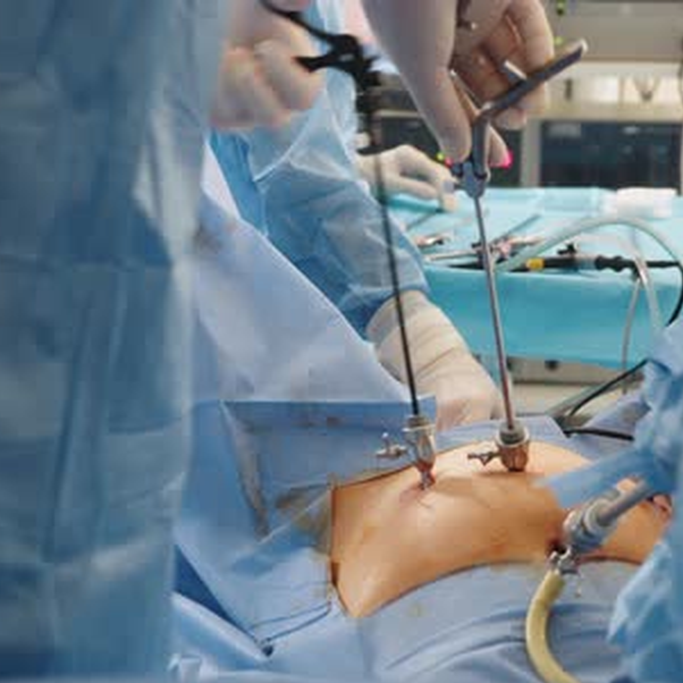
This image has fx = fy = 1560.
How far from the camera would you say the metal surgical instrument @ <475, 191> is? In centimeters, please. 108.3 centimeters
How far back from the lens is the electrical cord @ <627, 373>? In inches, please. 53.2 inches
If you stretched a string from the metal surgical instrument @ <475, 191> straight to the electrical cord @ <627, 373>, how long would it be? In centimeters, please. 32.2 centimeters
